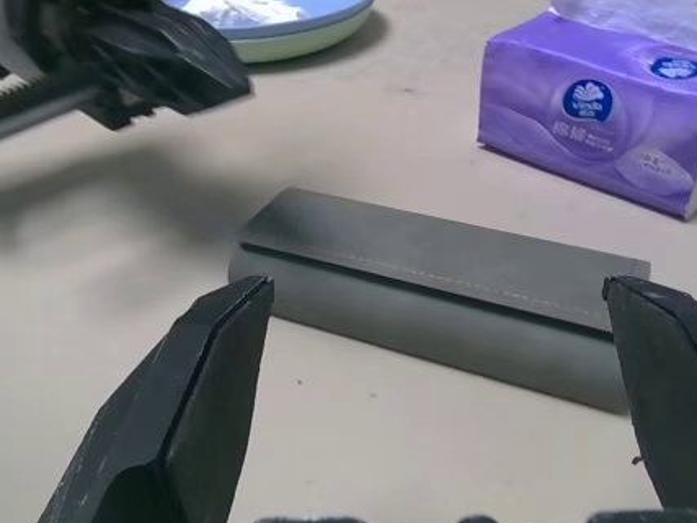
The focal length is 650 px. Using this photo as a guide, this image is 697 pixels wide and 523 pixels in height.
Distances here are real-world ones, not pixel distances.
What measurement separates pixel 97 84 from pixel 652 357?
21.3cm

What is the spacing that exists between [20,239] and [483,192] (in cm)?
22.7

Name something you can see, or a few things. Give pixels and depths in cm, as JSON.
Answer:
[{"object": "case", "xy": [444, 285], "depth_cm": 22.7}]

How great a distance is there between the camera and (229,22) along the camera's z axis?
0.46 metres

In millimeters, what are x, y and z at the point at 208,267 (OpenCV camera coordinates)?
(-62, 3, 288)

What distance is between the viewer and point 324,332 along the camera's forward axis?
0.826 ft

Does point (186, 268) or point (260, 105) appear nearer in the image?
point (186, 268)

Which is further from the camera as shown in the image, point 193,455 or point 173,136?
point 173,136

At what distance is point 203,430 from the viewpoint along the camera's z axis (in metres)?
0.09

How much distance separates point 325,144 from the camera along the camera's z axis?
37.7cm

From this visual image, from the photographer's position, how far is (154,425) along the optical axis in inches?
3.28

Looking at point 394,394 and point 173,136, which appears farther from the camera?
point 173,136

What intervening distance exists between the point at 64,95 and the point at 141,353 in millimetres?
99

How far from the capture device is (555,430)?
0.690 feet

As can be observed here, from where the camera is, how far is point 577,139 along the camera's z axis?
12.37 inches

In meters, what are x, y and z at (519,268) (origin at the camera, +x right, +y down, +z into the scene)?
(0.062, 0.003, 0.231)

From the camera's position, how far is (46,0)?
23.7 centimetres

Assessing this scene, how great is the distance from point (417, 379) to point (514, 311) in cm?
4.3
